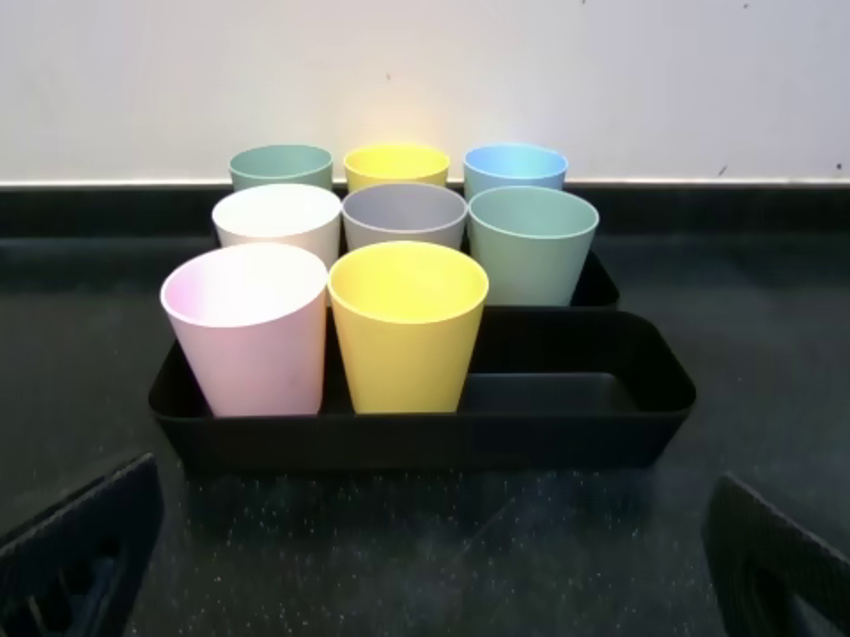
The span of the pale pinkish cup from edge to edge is 64 millimetres.
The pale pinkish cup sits 294 millimetres from the camera.
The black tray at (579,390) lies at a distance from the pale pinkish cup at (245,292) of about 195 millimetres.
